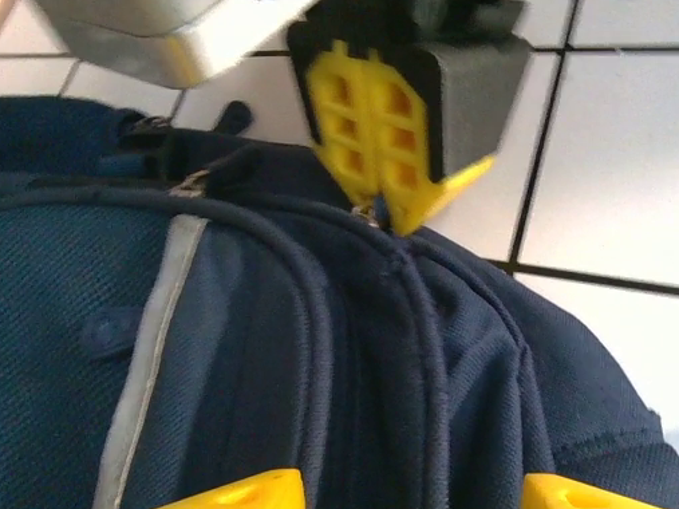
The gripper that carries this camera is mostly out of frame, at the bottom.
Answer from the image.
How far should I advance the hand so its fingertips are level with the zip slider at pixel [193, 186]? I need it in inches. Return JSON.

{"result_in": 3.2}

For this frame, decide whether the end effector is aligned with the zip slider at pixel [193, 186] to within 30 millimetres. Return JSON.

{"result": false}

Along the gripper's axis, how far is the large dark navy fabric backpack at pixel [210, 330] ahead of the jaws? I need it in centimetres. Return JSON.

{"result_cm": 4.1}

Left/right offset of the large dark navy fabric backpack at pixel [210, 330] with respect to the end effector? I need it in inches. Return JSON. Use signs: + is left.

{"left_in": 1.9}

